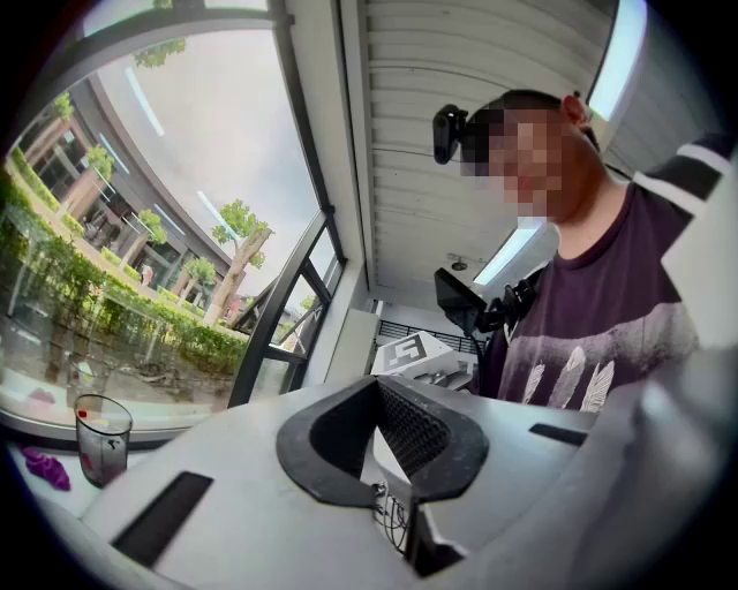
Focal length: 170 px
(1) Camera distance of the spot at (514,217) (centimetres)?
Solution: Approximately 142.5cm
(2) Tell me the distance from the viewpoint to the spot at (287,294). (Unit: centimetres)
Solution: Approximately 122.7cm
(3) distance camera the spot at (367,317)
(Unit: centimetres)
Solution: Approximately 207.1cm
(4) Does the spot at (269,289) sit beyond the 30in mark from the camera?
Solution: Yes
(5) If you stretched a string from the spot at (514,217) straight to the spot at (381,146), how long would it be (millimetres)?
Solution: Approximately 1494mm
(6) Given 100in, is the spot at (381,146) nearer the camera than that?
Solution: Yes
